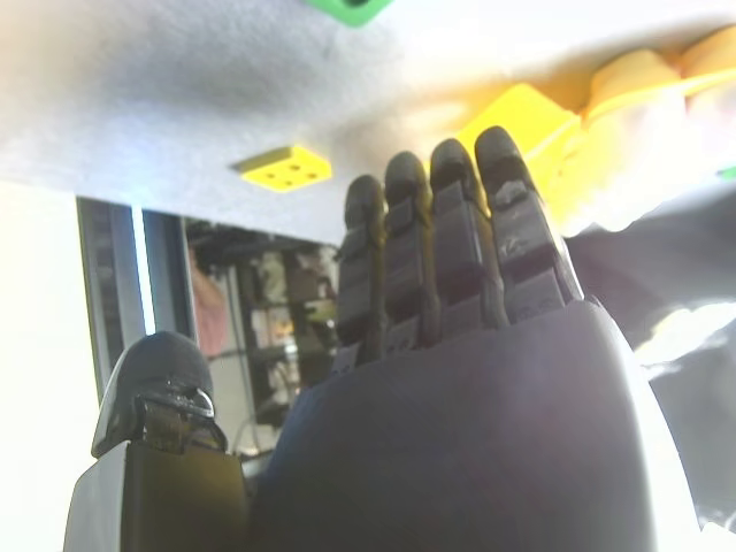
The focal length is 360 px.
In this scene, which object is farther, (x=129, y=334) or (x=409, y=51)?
(x=129, y=334)

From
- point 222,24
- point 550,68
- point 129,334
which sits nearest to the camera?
point 222,24

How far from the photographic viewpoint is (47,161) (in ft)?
0.621

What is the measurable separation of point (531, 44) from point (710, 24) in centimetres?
8.5

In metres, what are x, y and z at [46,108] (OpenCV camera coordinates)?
(-0.154, -0.075, 0.152)

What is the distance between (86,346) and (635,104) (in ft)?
1.788

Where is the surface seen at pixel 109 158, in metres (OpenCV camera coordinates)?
(-0.159, -0.068, 0.197)

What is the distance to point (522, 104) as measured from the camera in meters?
0.183

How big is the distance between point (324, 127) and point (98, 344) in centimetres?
39.2

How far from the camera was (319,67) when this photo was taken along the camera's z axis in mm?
156

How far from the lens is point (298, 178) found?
24.2 centimetres

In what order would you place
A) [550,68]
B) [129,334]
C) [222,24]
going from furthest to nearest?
[129,334] → [550,68] → [222,24]

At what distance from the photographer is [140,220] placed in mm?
423

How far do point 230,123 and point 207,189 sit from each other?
8.4 centimetres

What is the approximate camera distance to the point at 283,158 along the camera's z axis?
0.703 ft

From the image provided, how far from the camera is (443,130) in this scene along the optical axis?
0.222 meters

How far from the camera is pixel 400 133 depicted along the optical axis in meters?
0.220

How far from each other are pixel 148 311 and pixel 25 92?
1.040 ft

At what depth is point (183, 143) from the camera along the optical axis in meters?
0.196

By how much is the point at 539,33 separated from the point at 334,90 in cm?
9.5

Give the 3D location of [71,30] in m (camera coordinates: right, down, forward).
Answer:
(-0.112, -0.086, 0.119)

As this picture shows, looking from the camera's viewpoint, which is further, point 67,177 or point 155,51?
point 67,177
